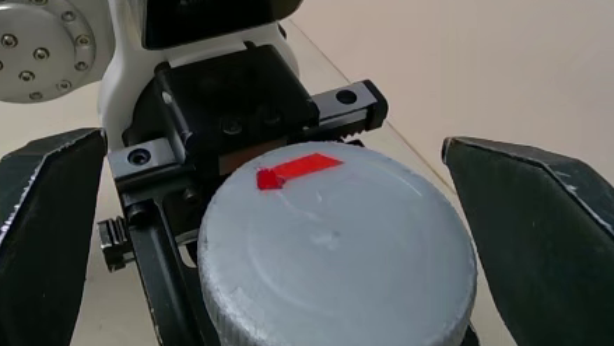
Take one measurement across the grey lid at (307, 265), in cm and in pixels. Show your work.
Real span ≈ 4.5 cm
Edge pixels: (199, 249), (474, 292)
Span in pixels = √((474 - 199)² + (292 - 249)²) = 278 px
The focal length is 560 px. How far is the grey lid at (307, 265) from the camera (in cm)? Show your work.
Distance from the camera = focal length · real span / span in pixels = 560 · 4.5 / 278 = 9.1 cm
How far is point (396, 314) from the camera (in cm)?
7.8
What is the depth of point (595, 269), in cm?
6.5
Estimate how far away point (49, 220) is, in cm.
7.3
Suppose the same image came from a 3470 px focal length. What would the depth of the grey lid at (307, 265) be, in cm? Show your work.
Distance from the camera = focal length · real span / span in pixels = 3470 · 4.5 / 278 = 56.2 cm
